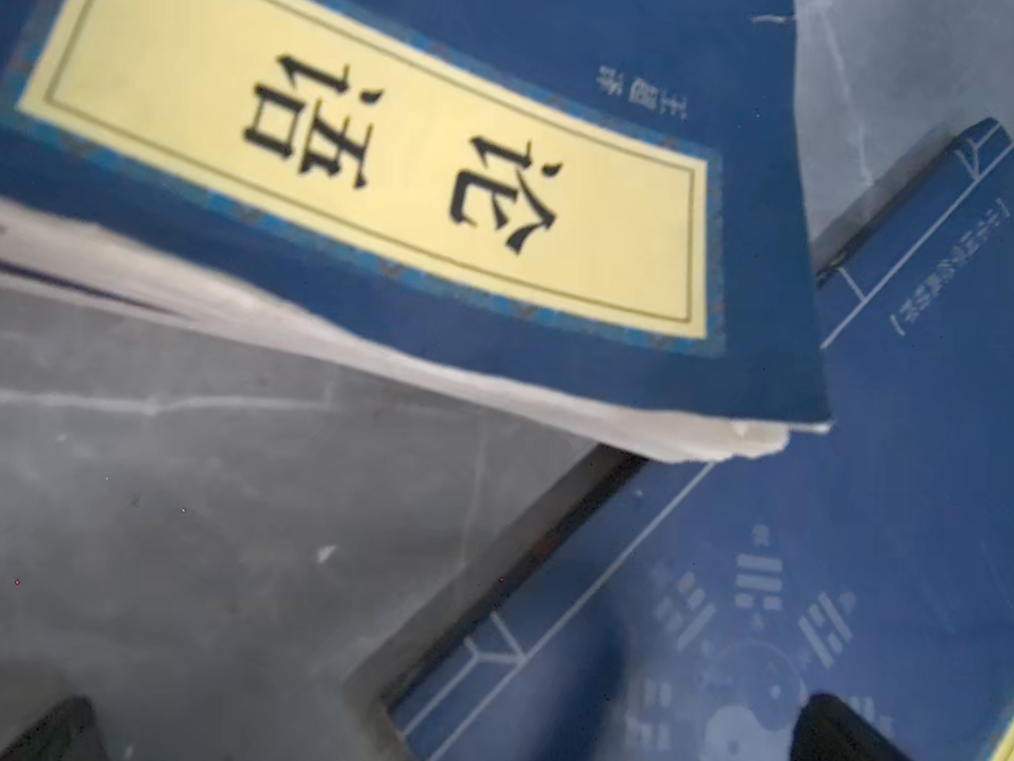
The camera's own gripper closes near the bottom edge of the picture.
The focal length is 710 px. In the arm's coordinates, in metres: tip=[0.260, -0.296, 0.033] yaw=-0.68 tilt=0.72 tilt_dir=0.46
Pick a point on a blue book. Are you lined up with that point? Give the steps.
Blue book: pixel (1005, 564)
Going straight down, the gripper lands at: (415, 714)
Offset right in the picture ≈ 0.127 m
Offset up in the picture ≈ 0.014 m
Picture right, in the arm's axes = (cos(yaw), sin(yaw)) = (cos(-0.68), sin(-0.68)) = (0.778, -0.629)
Picture up, in the arm's axes = (-sin(yaw), cos(yaw)) = (0.629, 0.778)
Move = offset right * picture right + offset up * picture up = 0.127 * (0.778, -0.629) + 0.014 * (0.629, 0.778) = (0.108, -0.069) m
New position = tip + move = (0.260, -0.296) + (0.108, -0.069) = (0.368, -0.365) m
Distance to move = sqrt(0.108^2 + (-0.069)^2) = 0.128 m
Lined up (within 0.02 m)? 0.128 >= 0.02, so no
